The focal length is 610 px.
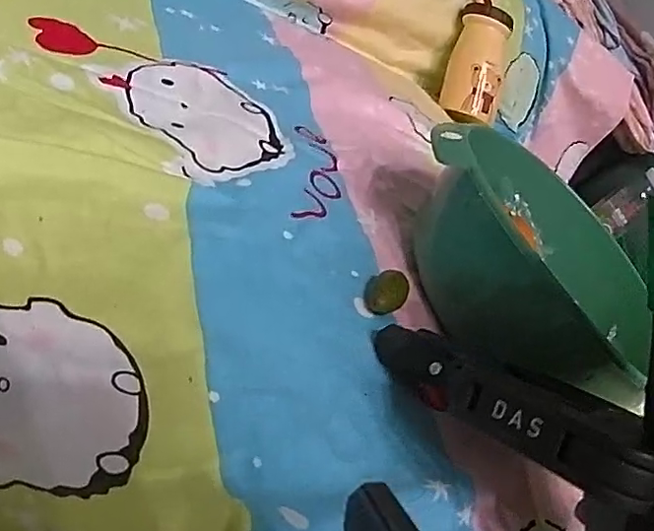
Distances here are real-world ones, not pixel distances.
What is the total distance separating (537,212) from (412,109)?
0.184 meters

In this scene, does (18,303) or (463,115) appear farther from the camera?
(463,115)

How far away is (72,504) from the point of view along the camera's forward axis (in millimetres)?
138

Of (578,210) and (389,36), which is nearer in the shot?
(578,210)

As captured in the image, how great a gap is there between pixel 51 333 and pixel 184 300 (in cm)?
5.8

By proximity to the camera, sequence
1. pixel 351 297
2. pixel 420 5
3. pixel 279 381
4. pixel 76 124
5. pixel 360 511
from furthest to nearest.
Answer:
pixel 420 5 > pixel 351 297 > pixel 76 124 > pixel 279 381 > pixel 360 511

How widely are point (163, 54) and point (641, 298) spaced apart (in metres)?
0.370

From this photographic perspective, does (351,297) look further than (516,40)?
No

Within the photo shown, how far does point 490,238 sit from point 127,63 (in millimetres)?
215

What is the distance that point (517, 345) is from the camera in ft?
0.966

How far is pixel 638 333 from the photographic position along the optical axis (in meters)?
0.397

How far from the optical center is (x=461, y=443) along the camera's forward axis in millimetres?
268

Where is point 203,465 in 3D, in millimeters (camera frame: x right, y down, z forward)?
(-37, 61, 176)

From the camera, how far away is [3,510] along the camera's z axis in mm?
124

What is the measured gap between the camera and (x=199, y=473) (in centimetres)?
17.3

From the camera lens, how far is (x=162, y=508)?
0.508 ft

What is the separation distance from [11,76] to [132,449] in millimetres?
187

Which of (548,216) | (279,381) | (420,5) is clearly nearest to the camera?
(279,381)

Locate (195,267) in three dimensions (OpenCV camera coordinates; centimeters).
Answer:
(-5.2, 0.1, 23.6)

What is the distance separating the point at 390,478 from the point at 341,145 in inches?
9.84

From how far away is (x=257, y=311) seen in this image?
9.53 inches

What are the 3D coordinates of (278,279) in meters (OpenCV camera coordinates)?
(-0.021, 0.006, 0.266)

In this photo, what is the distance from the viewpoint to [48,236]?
0.647 ft
